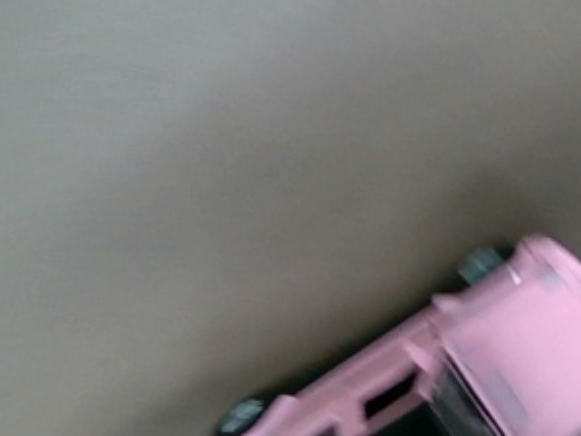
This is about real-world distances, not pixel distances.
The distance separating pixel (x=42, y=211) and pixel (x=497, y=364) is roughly 127 mm.
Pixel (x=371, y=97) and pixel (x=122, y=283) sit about 86 mm from each other.
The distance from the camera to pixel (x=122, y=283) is 219 mm.
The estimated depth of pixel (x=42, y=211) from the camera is 215 mm.
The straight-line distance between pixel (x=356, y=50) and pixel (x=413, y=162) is 34 mm.
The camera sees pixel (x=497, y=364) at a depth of 188 mm.
